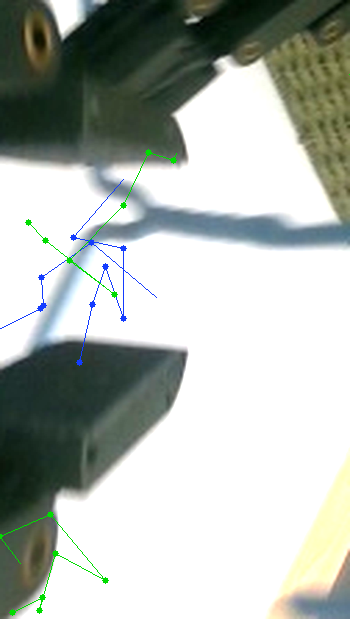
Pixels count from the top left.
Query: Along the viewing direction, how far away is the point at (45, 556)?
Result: 7.6 centimetres
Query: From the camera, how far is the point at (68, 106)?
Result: 7.0 centimetres
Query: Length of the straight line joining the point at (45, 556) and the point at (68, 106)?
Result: 5.3 centimetres
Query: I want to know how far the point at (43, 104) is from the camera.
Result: 7.1 centimetres
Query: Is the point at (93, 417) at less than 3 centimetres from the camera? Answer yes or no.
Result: No
